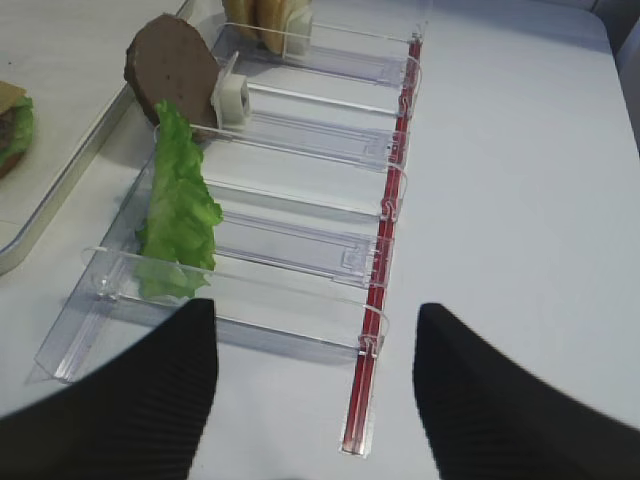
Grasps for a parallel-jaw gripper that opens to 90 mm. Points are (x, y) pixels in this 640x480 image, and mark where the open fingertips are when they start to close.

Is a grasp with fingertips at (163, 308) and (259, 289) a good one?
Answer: No

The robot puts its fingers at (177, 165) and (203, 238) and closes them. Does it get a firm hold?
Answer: No

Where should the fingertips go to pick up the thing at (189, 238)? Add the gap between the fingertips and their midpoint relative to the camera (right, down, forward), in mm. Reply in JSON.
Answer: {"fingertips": [[99, 205], [217, 168]], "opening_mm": 67, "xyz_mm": [-92, -22, 277]}

